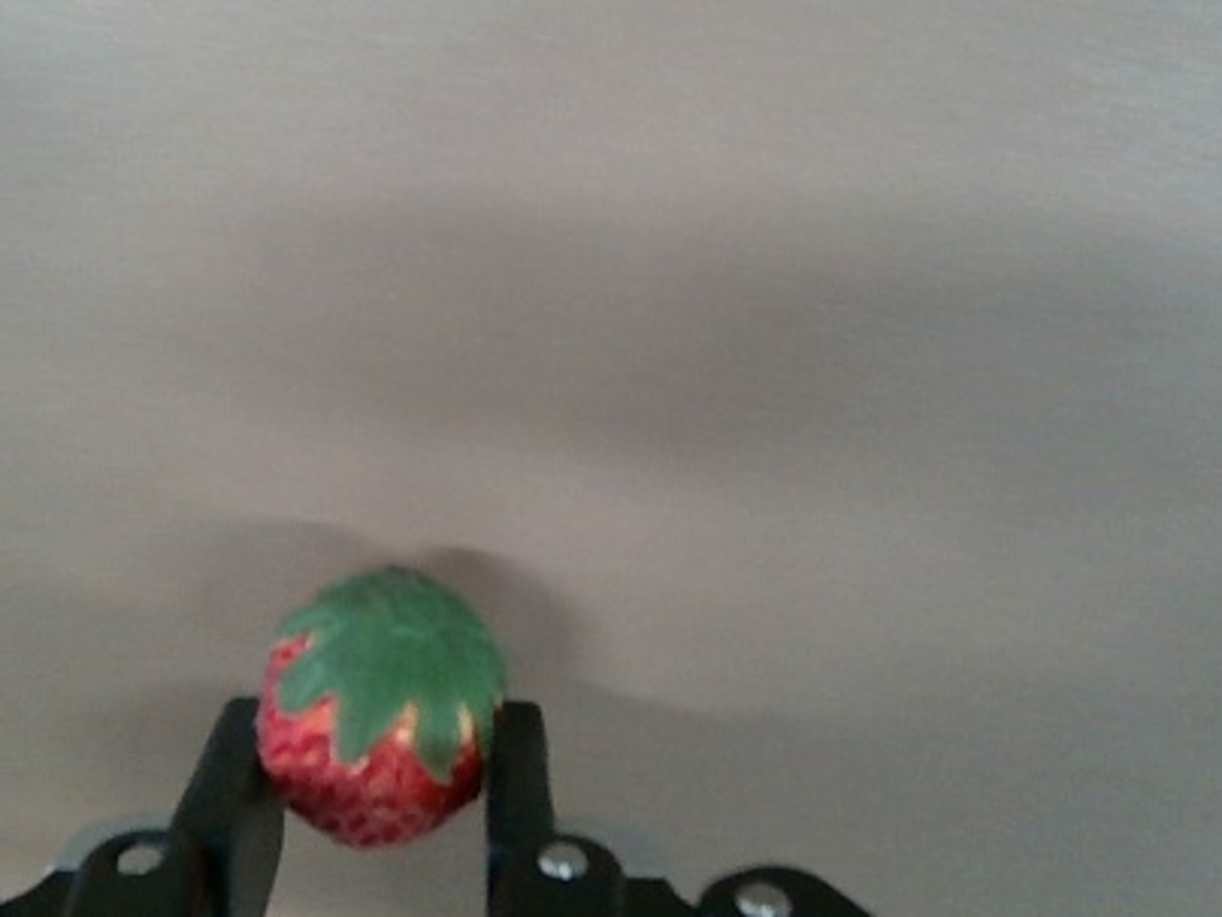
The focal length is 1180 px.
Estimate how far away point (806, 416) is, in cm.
15.7
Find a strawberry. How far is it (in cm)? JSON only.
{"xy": [385, 673], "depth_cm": 13.7}
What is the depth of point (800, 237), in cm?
15.2
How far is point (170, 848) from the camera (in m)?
0.120
